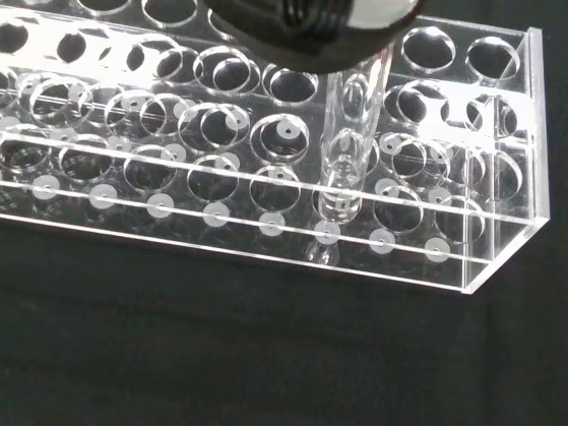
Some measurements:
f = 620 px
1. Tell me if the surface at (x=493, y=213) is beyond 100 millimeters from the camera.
yes
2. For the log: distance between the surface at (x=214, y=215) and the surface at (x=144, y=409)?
76 millimeters
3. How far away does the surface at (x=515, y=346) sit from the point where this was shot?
253 millimeters
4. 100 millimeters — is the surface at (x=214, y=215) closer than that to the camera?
no
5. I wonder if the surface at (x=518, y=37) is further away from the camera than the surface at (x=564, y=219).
no
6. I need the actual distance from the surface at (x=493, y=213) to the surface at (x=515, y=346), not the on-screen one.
68 millimeters
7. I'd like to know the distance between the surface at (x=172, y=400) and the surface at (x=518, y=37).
190 millimeters
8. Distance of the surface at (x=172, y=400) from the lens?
236 millimeters
